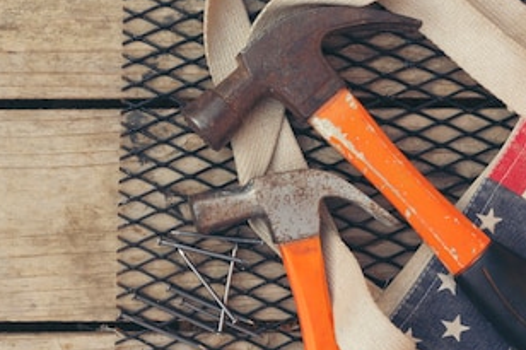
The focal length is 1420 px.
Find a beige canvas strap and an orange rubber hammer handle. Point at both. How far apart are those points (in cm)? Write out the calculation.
Beige canvas strap: pixel (444, 19), depth ~ 81.5 cm
Orange rubber hammer handle: pixel (400, 181), depth ~ 79.4 cm
Offset across the image ~ 9.7 cm
Depth offset = 81.5 - 79.4 = 2.1 cm
Total distance = sqrt(offset across the image**2 + depth offset**2) = sqrt(9.7**2 + 2.1**2) = 9.9 cm
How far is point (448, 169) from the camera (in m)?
0.836
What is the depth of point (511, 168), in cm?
81.2
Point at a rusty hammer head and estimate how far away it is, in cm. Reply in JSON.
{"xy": [284, 67], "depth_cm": 80.1}
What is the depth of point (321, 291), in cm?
79.8
